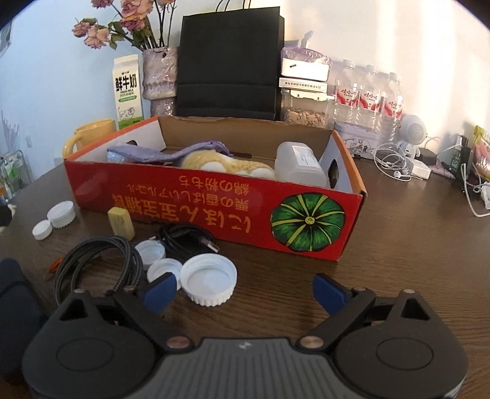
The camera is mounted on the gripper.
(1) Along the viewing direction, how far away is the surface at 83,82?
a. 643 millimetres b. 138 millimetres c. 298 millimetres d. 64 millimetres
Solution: a. 643 millimetres
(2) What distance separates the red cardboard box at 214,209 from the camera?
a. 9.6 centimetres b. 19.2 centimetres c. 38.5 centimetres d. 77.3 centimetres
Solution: b. 19.2 centimetres
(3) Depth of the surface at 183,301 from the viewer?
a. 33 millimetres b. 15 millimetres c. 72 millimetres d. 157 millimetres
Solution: d. 157 millimetres
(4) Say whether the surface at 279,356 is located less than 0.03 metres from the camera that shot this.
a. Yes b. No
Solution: b. No
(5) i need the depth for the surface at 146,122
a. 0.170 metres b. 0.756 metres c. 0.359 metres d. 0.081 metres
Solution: c. 0.359 metres
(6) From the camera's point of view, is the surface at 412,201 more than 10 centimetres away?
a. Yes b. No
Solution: a. Yes
